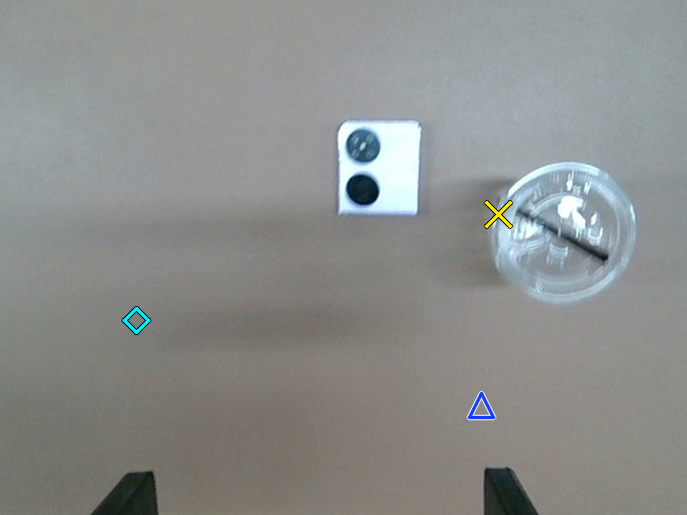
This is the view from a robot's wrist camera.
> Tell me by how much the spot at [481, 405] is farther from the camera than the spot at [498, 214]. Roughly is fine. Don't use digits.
Sixteen centimetres.
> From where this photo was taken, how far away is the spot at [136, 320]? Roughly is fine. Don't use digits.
Fifty-eight centimetres.
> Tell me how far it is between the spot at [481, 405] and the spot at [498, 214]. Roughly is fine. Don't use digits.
Twenty-four centimetres.
